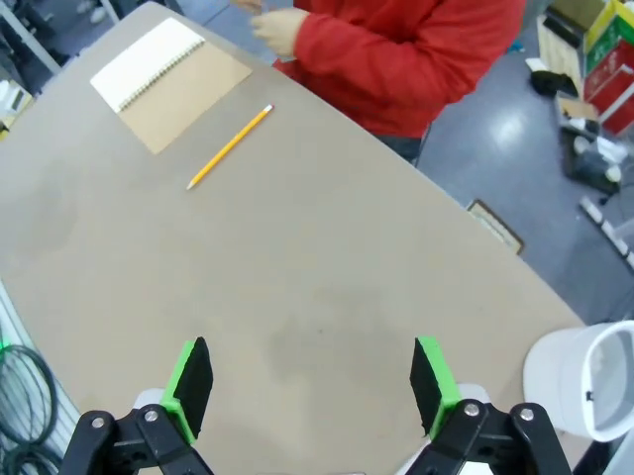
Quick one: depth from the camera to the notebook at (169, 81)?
21.3 inches
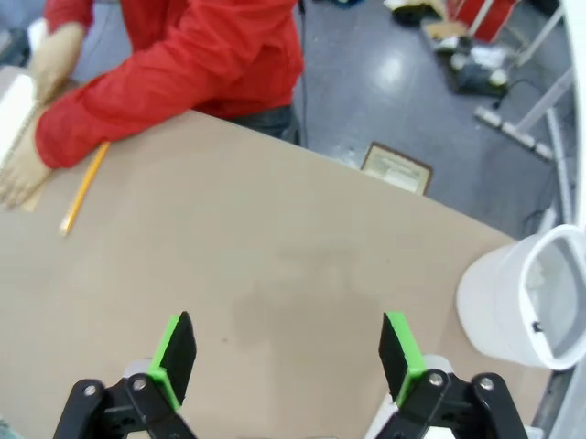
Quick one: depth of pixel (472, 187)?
52.1 inches
